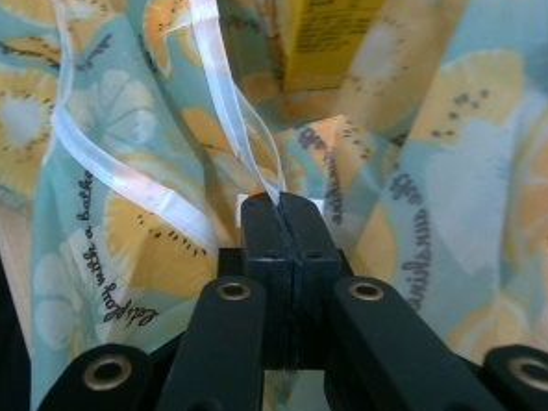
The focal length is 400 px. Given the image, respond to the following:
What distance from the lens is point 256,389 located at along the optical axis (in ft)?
0.17

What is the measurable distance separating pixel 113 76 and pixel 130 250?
65 millimetres

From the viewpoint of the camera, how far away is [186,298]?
9.3 cm

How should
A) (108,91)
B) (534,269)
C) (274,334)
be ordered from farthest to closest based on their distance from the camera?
(534,269) → (108,91) → (274,334)

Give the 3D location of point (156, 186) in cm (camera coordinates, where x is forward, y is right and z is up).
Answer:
(9.1, -2.7, 0.4)

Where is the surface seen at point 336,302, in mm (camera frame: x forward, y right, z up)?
(71, 10, -17)

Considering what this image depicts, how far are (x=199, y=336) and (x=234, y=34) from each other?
159mm

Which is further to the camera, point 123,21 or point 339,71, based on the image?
point 339,71

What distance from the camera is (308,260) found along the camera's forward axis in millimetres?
79

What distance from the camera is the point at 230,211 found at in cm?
11.4

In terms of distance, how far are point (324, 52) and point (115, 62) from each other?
8.5 centimetres

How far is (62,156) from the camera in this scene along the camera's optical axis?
0.308 ft

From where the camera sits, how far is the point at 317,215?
0.314ft

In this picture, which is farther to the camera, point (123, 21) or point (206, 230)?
point (123, 21)

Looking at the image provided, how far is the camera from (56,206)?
92 millimetres

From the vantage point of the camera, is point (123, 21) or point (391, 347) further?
point (123, 21)

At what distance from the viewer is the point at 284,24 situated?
0.564ft

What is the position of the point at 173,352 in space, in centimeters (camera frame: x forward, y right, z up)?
(6.6, -1.7, -2.4)

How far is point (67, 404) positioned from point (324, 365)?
49mm

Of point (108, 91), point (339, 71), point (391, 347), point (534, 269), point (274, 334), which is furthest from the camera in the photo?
point (339, 71)

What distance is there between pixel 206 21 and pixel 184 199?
5.8 centimetres

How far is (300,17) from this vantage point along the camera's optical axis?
15.0 cm

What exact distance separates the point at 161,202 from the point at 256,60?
11.6 centimetres
